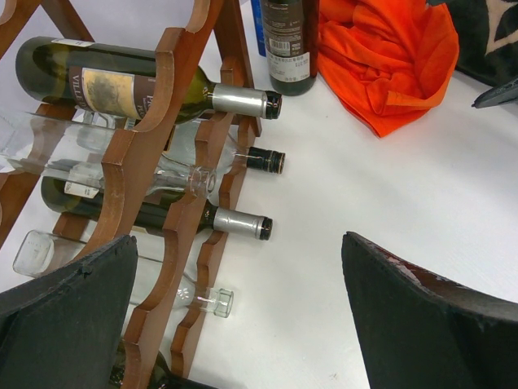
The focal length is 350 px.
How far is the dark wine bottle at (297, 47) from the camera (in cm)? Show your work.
Actual size ≈ 7.0 cm
Edges: (266, 47), (317, 47)
Size in the image = 317 − 266 = 51 px
Distance = focal length × actual size ÷ size in the image = 350 × 7.0 ÷ 51 = 48.0 cm
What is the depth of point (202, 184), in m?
0.322
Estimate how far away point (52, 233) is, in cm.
43.8
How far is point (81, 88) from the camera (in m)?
0.371
